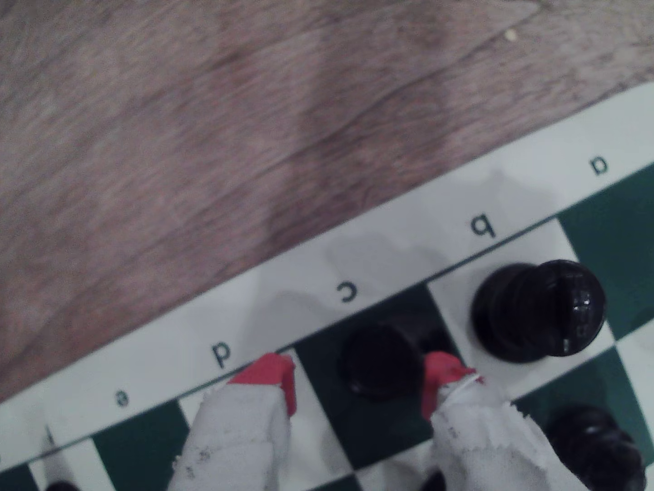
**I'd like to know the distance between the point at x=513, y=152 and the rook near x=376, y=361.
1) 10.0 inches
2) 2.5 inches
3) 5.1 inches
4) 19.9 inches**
2

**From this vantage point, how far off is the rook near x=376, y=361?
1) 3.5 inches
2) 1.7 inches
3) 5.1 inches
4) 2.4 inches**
3

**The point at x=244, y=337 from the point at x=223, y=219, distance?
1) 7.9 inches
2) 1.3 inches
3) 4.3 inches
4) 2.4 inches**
2

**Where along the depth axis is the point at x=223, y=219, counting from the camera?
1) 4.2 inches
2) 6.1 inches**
2

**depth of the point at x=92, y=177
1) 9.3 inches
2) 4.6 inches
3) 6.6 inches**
3

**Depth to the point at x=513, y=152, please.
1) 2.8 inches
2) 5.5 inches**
2

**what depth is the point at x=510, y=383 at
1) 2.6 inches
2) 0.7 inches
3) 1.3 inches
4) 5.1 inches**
4

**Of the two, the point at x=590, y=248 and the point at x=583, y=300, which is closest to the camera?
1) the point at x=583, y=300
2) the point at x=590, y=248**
1

